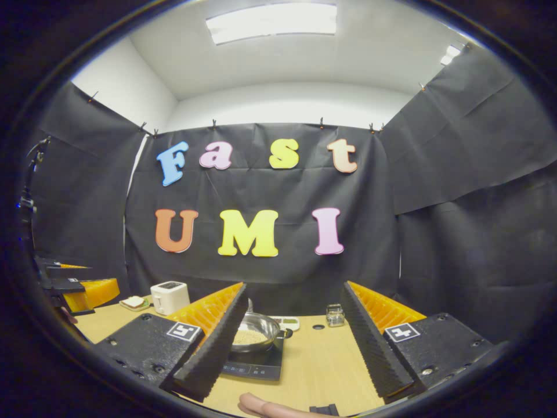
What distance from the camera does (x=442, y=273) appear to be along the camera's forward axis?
20.72 inches

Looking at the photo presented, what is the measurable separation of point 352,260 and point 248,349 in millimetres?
807

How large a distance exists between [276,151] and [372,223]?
0.85 metres

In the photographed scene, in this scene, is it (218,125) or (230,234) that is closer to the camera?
(230,234)

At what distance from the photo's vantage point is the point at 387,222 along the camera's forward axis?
0.98 metres

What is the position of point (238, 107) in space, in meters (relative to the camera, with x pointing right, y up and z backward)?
(-0.490, 1.346, -1.841)

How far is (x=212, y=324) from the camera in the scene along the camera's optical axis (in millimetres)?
85

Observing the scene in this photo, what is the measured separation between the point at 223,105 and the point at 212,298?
7.999 ft

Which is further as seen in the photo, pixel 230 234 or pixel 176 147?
pixel 176 147

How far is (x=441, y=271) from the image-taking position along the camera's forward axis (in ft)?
1.76

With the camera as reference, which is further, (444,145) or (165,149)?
(165,149)

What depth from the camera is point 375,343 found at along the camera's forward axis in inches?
2.32

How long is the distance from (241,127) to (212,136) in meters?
0.25

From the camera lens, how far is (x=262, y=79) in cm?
205.5

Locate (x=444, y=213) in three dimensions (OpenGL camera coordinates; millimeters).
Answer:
(723, -18, -575)

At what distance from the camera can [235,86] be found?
7.108 ft

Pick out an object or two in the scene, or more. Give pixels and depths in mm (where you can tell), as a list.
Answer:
- pot (255, 339): 466 mm
- small tray (288, 322): 722 mm
- cooktop (257, 367)

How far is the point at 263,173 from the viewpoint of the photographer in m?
1.24
